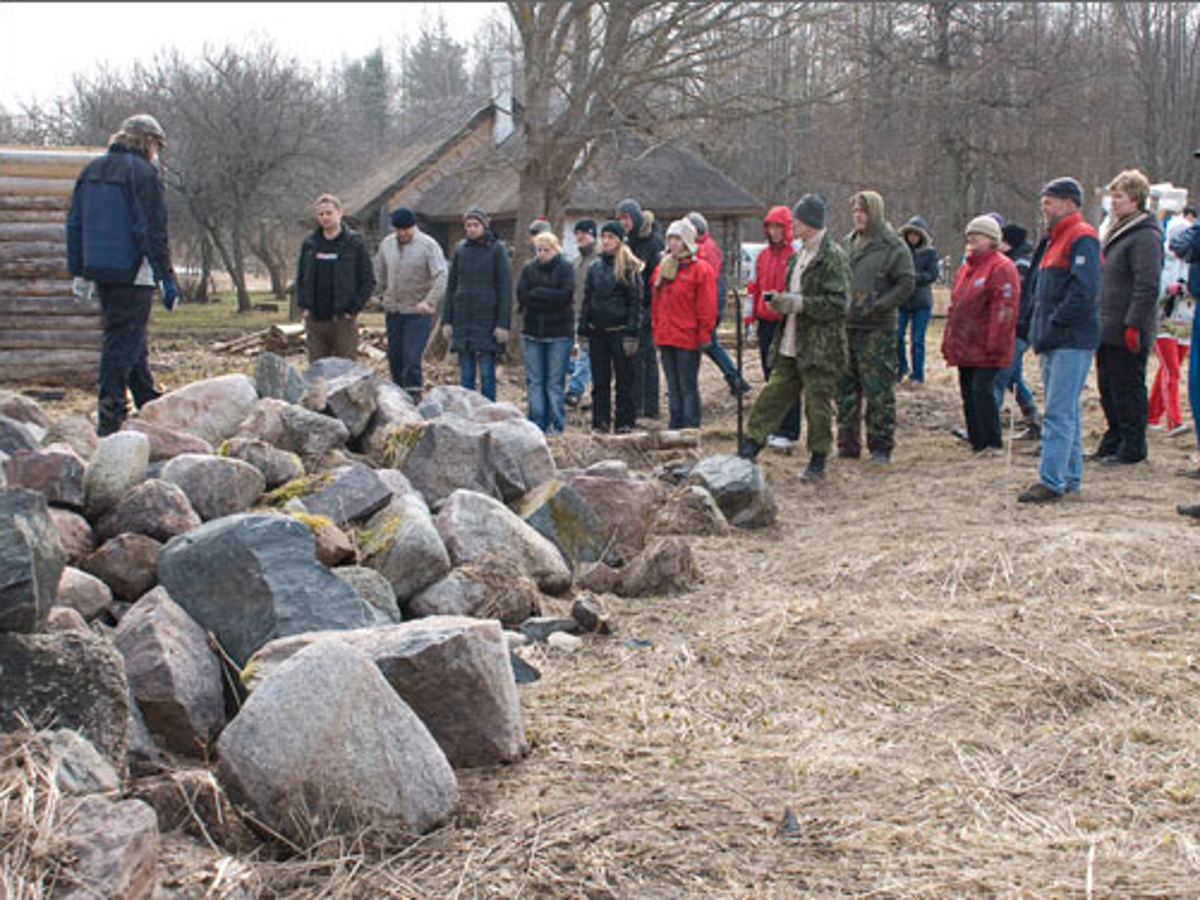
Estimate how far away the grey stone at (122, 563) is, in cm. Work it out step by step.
Opposite edges: (161, 544), (112, 596)
Actual span ≈ 27.8 cm
Apparent span = √((161 - 112)² + (596 - 544)²) = 71 px
Focal length ≈ 1280 px
Distance from the camera = focal length · actual span / apparent span = 1280 · 27.8 / 71 = 501.2 cm
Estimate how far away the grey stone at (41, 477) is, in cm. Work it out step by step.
Opposite edges: (7, 477), (84, 477)
Actual span ≈ 32.5 cm
Apparent span = 84 - 7 = 77 px
Distance from the camera = focal length · actual span / apparent span = 1280 · 32.5 / 77 = 540.3 cm
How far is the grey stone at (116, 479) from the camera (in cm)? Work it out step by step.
Opposite edges: (130, 429), (96, 520)
Actual span ≈ 41.9 cm
Apparent span = √((130 - 96)² + (520 - 429)²) = 97 px
Distance from the camera = focal length · actual span / apparent span = 1280 · 41.9 / 97 = 552.9 cm
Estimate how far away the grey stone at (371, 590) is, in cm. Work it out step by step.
Opposite edges: (350, 565), (399, 621)
Actual span ≈ 30.5 cm
Apparent span = √((399 - 350)² + (621 - 565)²) = 74 px
Distance from the camera = focal length · actual span / apparent span = 1280 · 30.5 / 74 = 527.6 cm
